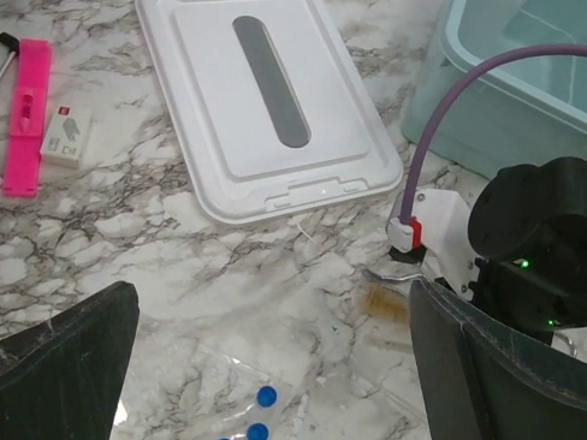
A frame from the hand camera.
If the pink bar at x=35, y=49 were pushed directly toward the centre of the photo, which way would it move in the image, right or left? Right.
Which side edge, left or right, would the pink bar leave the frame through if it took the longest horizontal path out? Right.
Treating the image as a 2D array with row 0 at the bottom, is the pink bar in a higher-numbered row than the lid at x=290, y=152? Yes.
